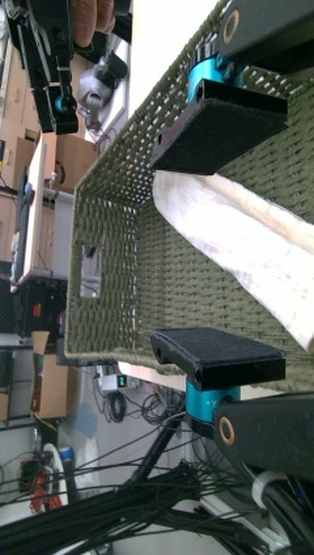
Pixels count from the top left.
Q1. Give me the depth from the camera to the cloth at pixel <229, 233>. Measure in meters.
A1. 0.29 metres

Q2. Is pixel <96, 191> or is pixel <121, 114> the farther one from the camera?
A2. pixel <121, 114>

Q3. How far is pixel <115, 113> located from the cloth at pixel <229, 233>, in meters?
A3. 2.46 metres

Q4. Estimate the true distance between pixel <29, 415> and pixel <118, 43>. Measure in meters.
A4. 3.54 metres

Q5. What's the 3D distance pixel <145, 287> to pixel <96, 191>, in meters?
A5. 0.17 metres

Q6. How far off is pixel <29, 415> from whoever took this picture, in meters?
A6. 2.80 metres

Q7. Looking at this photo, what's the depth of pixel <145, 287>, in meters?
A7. 0.45 metres

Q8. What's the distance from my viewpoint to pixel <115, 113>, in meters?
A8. 2.32 metres

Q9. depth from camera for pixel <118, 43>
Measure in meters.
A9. 2.45 metres

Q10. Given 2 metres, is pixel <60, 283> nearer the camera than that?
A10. nope

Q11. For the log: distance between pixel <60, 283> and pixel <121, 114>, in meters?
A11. 1.54 metres

